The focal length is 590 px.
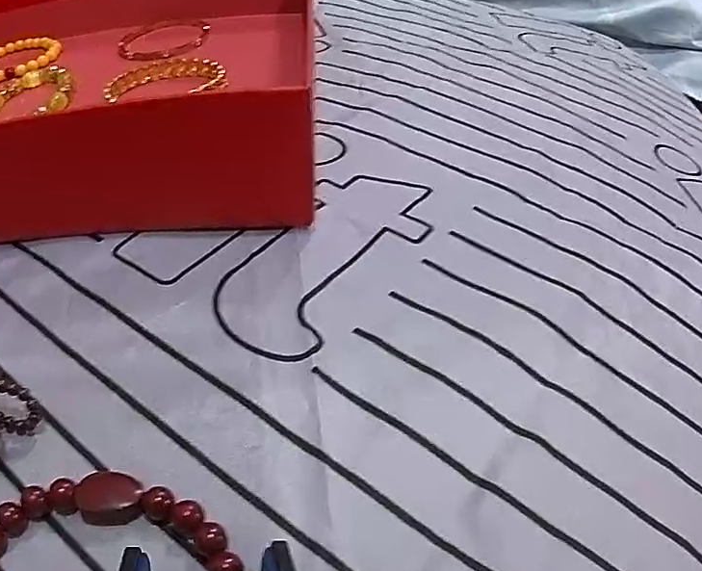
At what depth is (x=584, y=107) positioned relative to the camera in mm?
285

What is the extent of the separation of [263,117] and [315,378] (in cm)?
7.4

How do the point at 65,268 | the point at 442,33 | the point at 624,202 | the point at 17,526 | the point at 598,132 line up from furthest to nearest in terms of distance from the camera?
1. the point at 442,33
2. the point at 598,132
3. the point at 624,202
4. the point at 65,268
5. the point at 17,526

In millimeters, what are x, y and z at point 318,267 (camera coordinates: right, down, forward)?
(-10, -6, 184)

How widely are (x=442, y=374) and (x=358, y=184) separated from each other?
88 mm

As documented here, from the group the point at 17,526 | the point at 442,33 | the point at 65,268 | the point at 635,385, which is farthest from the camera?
the point at 442,33

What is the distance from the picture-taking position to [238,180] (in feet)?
0.59

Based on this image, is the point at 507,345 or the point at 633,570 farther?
the point at 507,345

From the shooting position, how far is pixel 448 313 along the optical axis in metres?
0.17

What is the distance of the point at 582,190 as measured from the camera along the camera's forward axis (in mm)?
225

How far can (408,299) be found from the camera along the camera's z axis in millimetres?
176

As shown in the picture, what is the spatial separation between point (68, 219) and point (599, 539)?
7.29 inches

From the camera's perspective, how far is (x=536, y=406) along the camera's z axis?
0.495ft

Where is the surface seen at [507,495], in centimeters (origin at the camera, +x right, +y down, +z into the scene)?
(3.9, 4.7, 13.2)

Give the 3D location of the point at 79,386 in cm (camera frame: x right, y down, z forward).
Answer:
(-7.4, 2.6, 14.9)

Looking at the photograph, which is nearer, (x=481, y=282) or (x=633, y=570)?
(x=633, y=570)

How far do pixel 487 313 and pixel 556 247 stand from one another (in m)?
0.04

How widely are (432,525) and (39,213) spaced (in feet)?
0.52

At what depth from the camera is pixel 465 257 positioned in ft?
0.63

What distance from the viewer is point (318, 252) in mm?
189

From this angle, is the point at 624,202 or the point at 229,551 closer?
the point at 229,551

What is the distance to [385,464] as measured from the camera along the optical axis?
5.38 inches
